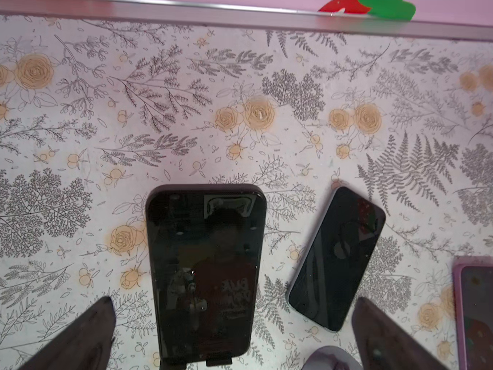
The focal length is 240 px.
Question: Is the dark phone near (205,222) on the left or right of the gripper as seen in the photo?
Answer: left

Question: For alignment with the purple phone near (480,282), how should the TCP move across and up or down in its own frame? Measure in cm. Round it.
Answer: right: 29, down: 16

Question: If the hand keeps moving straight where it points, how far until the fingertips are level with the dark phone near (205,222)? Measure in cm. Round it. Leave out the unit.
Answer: 5

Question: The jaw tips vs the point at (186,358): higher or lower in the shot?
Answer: higher

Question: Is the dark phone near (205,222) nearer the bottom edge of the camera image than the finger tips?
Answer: no

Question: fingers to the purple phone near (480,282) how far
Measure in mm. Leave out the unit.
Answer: 359

